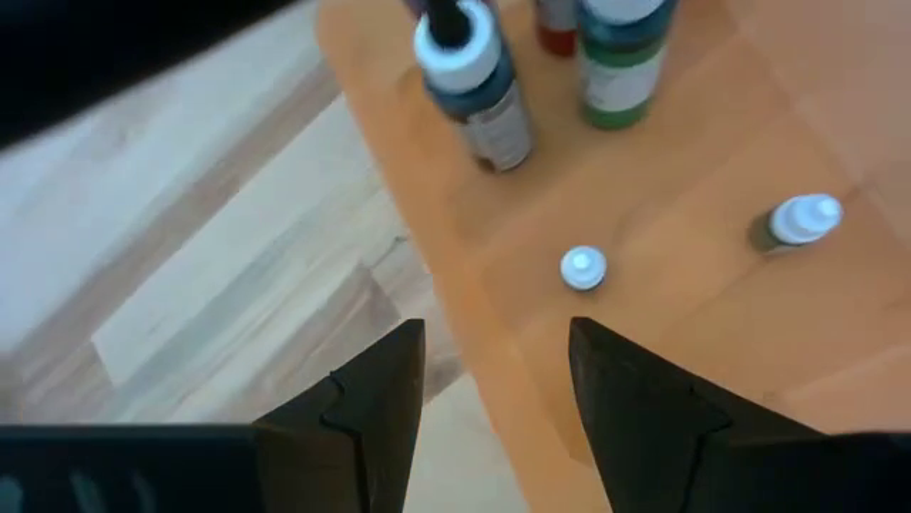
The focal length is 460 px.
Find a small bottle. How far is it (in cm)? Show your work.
Location: (804, 218)
Opposite edges: (787, 199), (803, 245)
Span in pixels = √((803 - 787)² + (245 - 199)²) = 49 px
Physical span ≈ 1.9 cm
Depth = focal length × physical span / span in pixels = 460 × 1.9 / 49 = 17.8 cm
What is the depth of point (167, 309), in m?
0.304
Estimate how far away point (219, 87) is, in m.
0.311
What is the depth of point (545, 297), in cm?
23.7
